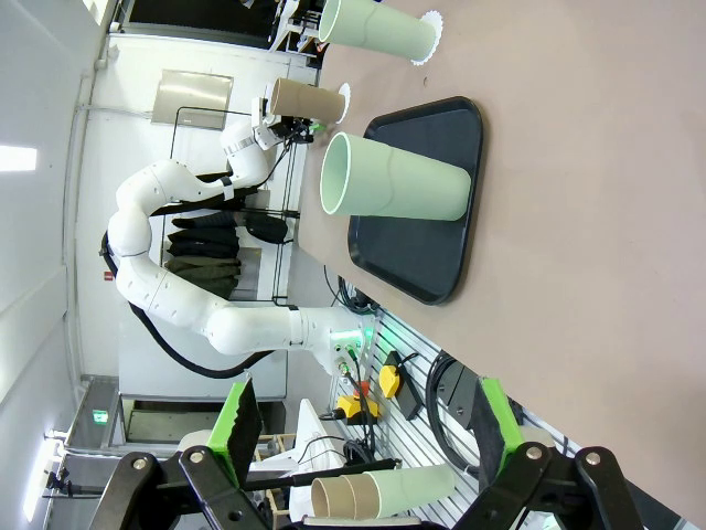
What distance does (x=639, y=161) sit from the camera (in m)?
0.250

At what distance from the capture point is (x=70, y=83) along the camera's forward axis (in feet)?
9.133

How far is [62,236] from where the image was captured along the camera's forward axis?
3352mm

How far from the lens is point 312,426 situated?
3.911 ft

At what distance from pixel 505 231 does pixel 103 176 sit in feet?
14.313

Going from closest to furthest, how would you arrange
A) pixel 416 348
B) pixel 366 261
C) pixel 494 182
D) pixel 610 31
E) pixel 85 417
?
pixel 610 31, pixel 494 182, pixel 366 261, pixel 416 348, pixel 85 417

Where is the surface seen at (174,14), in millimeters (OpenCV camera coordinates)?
(-1987, -2899, 3461)

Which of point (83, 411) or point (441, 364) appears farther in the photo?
point (83, 411)

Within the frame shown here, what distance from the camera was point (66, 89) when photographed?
9.042 feet

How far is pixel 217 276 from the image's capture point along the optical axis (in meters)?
3.935

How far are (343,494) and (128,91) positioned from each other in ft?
14.313

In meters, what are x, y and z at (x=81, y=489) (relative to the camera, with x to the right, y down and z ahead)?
(-0.420, 0.328, 0.451)

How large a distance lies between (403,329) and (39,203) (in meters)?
3.460

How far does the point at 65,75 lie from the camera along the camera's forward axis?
2.635m

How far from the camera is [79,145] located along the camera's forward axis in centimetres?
331.1

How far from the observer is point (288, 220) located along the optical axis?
4.283 metres

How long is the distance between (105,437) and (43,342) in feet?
4.162

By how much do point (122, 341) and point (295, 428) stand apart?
199.6 cm

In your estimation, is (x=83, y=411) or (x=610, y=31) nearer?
(x=610, y=31)

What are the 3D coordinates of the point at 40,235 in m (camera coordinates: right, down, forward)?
(-2.814, -0.365, 2.802)

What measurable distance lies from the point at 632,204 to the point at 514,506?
0.278m

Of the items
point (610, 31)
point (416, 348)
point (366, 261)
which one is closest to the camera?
point (610, 31)

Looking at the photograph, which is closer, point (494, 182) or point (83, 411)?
point (494, 182)
